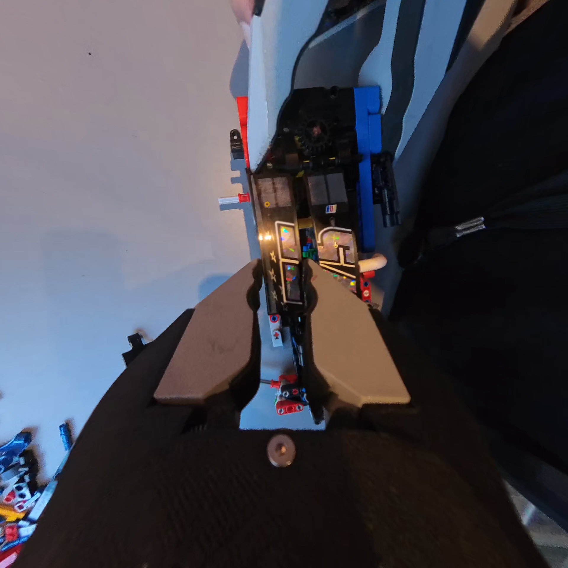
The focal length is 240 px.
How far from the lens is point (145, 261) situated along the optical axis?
193 mm

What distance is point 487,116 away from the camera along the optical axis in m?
0.163

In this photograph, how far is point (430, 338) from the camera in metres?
0.190

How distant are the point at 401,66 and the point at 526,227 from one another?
0.364ft

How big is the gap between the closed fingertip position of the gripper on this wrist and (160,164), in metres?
0.125

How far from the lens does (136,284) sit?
7.69 inches

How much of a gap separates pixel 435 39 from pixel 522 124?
0.241 ft

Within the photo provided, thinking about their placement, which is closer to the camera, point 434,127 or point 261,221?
point 261,221

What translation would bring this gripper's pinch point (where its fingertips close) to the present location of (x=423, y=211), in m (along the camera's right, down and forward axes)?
(0.122, -0.048, 0.055)

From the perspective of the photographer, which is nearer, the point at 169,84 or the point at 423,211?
the point at 169,84

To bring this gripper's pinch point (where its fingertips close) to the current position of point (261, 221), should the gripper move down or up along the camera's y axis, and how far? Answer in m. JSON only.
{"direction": "up", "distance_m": 0.022}

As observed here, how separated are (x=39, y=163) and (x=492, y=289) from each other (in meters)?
0.316

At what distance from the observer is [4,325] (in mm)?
186

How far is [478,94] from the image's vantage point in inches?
7.02

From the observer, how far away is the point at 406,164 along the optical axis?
210 millimetres

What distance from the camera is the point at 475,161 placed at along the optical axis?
165 millimetres

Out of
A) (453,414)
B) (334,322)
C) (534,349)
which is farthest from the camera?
(534,349)

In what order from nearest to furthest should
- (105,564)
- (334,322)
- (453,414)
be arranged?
(105,564) → (453,414) → (334,322)

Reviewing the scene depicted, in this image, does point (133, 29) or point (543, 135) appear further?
point (133, 29)

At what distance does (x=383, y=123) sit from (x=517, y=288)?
125 mm

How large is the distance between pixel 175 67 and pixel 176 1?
1.59 inches

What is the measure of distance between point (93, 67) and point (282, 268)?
19.5 cm

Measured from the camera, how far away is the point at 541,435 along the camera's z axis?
0.434ft

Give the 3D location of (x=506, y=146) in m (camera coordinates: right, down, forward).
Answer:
(0.137, -0.085, 0.147)

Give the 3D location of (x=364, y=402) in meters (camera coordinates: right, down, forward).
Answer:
(0.021, 0.031, 0.063)

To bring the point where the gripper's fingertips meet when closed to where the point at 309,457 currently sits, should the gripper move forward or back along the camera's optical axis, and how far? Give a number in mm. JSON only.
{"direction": "back", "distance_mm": 104}

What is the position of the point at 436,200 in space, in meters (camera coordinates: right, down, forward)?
(0.124, -0.068, 0.193)
